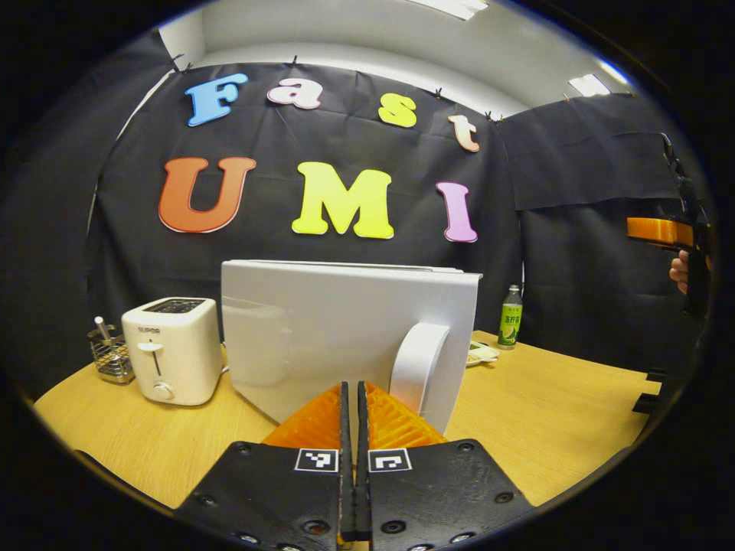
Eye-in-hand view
<question>Give me the depth of the green bottle at [511, 314]. (in m)</question>
<answer>Around 0.589 metres.</answer>
<question>Less than 0.1 metres between the lens and the white toaster at [173, 349]?</question>
<answer>no</answer>
<question>Say the depth of point [253, 418]. (in m)</question>
<answer>Looks like 0.259 metres.</answer>
<question>Estimate depth: point [339, 362]. (in m)</question>
<answer>Looks like 0.176 metres.</answer>
<question>Work out how far point [310, 448] is from the camera's viewpoint. (in m)</question>
<answer>0.066 metres or so.</answer>
<question>From where the camera stands, is point [445, 420] or point [475, 354] closer?</question>
<answer>It looks like point [445, 420] is nearer.</answer>
<question>Point [475, 354] to point [321, 184], how far? (in m)</question>
<answer>Close to 0.731 metres.</answer>
<question>Guess how far point [320, 132] is from the lens. (in m)</question>
<answer>Close to 0.738 metres.</answer>
